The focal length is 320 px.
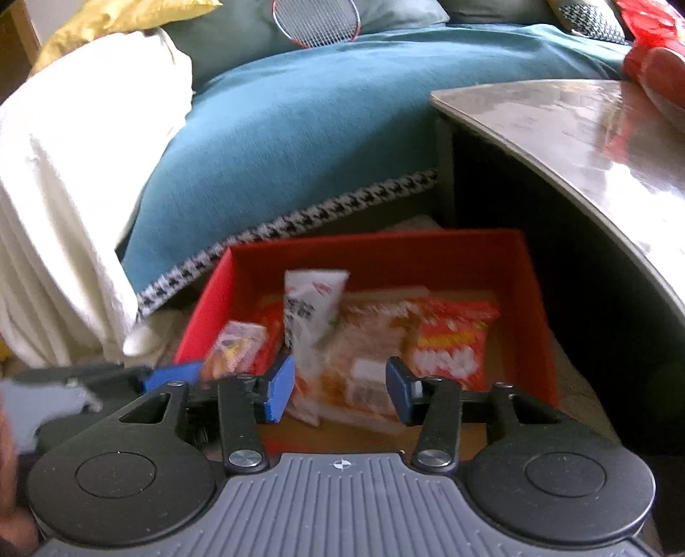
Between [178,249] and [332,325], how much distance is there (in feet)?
0.578

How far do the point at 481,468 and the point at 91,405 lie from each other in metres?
0.150

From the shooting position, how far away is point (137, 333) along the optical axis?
0.325m

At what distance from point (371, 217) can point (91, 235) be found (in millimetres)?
298

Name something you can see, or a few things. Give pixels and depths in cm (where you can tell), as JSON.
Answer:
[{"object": "snack bags", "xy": [450, 342], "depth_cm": 24.5}, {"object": "red box", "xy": [533, 325], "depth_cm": 19.7}, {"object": "white blanket", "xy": [72, 205], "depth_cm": 21.5}, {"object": "glossy tabletop", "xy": [600, 142]}, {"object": "teal cover", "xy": [299, 142], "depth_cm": 28.1}]

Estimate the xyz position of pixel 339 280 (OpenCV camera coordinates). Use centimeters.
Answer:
(-0.2, -0.8, 26.6)

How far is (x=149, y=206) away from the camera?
0.287m

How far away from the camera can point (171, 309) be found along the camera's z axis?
1.203 ft

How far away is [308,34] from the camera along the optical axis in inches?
22.40

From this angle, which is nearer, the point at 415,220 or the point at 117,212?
the point at 117,212

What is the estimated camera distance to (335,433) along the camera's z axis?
0.234 m

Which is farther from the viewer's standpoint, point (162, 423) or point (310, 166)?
point (310, 166)

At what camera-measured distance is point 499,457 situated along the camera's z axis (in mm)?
53

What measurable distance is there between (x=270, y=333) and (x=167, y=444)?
23.6 cm

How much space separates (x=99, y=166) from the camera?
0.806ft

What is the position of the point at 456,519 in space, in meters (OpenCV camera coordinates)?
(0.019, 0.037, 0.040)

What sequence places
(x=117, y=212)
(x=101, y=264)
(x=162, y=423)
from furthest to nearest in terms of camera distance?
(x=117, y=212) → (x=101, y=264) → (x=162, y=423)

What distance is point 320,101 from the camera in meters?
0.289
